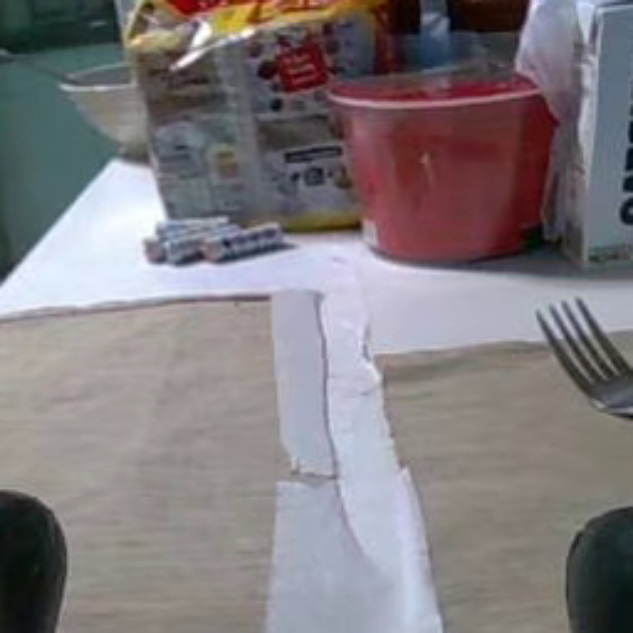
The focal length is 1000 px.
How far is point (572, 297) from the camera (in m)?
0.451
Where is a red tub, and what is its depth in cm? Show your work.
Location: (448, 149)
Edges: (352, 166), (547, 166)
Span in the image = 547 - 352 = 195 px
Real span ≈ 9.7 cm
Depth = focal length × real span / span in the image = 1000 × 9.7 / 195 = 49.7 cm
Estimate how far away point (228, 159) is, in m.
0.591
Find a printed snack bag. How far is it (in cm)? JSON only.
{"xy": [236, 72], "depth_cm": 56.4}
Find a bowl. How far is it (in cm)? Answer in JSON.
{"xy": [102, 92], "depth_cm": 77.6}
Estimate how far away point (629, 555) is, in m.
0.092
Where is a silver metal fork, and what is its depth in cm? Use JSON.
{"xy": [609, 382], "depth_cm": 36.4}
